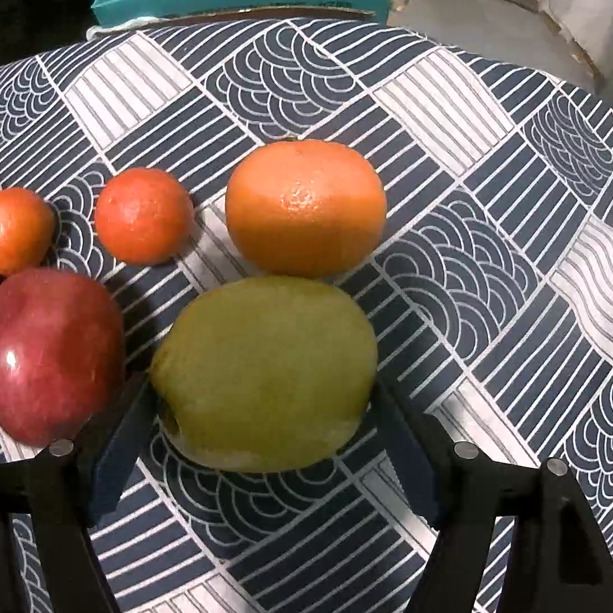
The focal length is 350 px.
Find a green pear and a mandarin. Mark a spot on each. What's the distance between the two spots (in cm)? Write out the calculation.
Green pear: pixel (267, 371), depth ≈ 9.8 cm
Mandarin: pixel (307, 207), depth ≈ 11.2 cm
Difference in the image plane ≈ 5.2 cm
Depth difference = 11.2 - 9.8 = 1.4 cm
Total distance = sqrt(difference in the image plane^2 + depth difference^2) = sqrt(5.2^2 + 1.4^2) = 5.4 cm
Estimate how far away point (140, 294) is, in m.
0.16
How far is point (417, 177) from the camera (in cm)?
16.6
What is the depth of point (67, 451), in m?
0.07
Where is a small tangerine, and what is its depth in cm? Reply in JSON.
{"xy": [143, 216], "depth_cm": 13.3}
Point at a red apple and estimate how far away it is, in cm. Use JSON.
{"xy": [53, 354], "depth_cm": 10.4}
